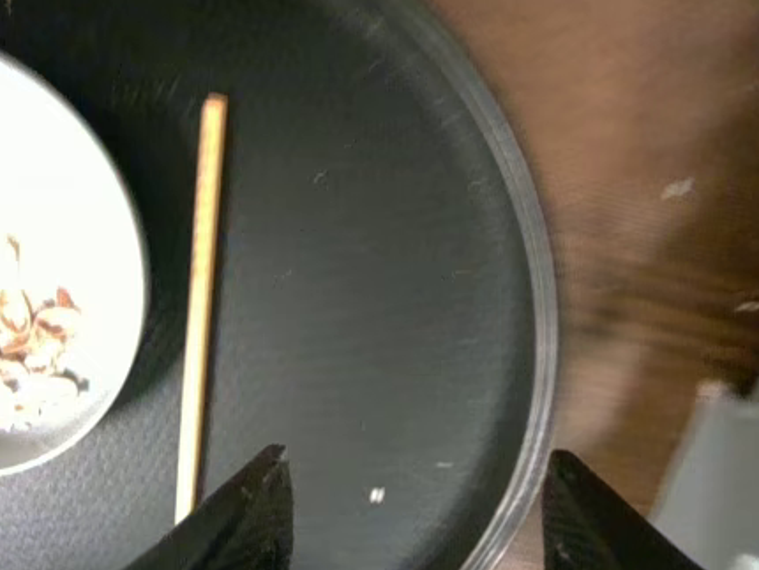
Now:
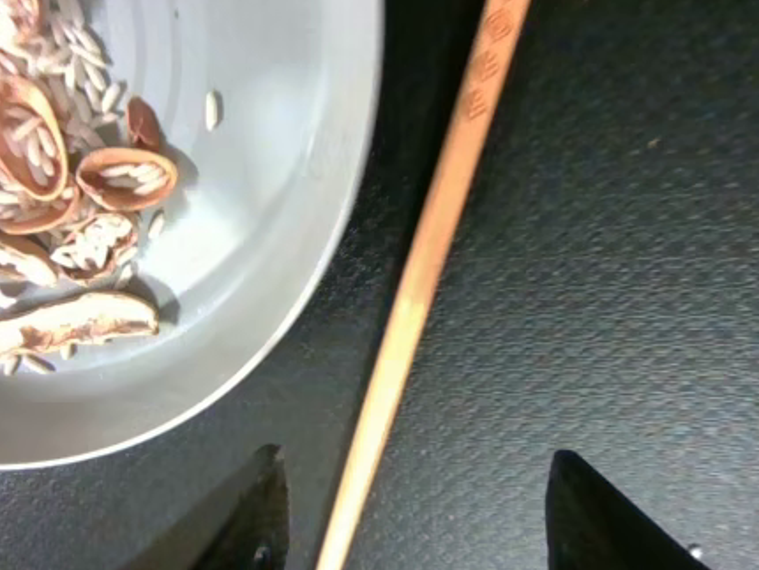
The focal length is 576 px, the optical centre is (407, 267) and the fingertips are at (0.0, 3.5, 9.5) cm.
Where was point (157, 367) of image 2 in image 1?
[76, 414]
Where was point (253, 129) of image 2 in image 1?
[109, 292]
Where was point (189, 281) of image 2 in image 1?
[88, 367]
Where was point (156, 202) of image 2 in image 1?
[71, 330]
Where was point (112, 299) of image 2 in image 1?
[58, 381]
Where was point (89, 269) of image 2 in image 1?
[43, 367]
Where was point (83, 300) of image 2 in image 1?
[43, 384]
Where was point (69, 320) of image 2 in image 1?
[36, 396]
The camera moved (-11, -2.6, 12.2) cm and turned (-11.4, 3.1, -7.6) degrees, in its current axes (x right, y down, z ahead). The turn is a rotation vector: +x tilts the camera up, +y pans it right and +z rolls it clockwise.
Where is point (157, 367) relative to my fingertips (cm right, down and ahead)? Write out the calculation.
Match in image 1: (76, 414)
Lens distortion: small
Without the rotation = (76, 414) rotated by (11.4, -3.1, 7.6) degrees = (32, 252)
Disparity in x = 32 - 157 = -125 px
Pixels from centre = 32 - 407 = -375 px
Depth = (focal length * move right - pixels from centre * move ahead) / disparity = (576 * (-11) - (-375) * 12.2) / (-125) = (-6336 - (-4575)) / (-125) = -1761 / (-125) = 14.1 cm
Right of the camera = (x - centre x) * depth / focal length = (157 - 407) * 14.1 / 576 = -6.1 cm
Down from the camera = (y - centre y) * depth / focal length = (367 - 267) * 14.1 / 576 = 2.4 cm
From the fingertips = (right, down, depth) - fingertips = (-6.1, 2.4, 14.1) - (0.0, 3.5, 9.5) = (-6.1, -1.1, 4.6) cm
Is that point where the fingertips would close? no
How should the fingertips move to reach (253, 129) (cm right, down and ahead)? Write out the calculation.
Match in image 1: (109, 292)
Lens distortion: small
Without the rotation = (109, 292) rotated by (11.4, -3.1, 7.6) degrees = (69, 132)
Disparity in x = 69 - 253 = -184 px
Pixels from centre = 69 - 407 = -338 px
Depth = (focal length * move right - pixels from centre * move ahead) / disparity = (576 * (-11) - (-338) * 12.2) / (-184) = (-6336 - (-4123.6)) / (-184) = -2212.4 / (-184) = 12.0 cm
Right of the camera = (x - centre x) * depth / focal length = (253 - 407) * 12.0 / 576 = -3.2 cm
Down from the camera = (y - centre y) * depth / focal length = (129 - 267) * 12.0 / 576 = -2.9 cm
From the fingertips = (right, down, depth) - fingertips = (-3.2, -2.9, 12.0) - (0.0, 3.5, 9.5) = (-3.2, -6.4, 2.5) cm
Is that point where the fingertips would close? no
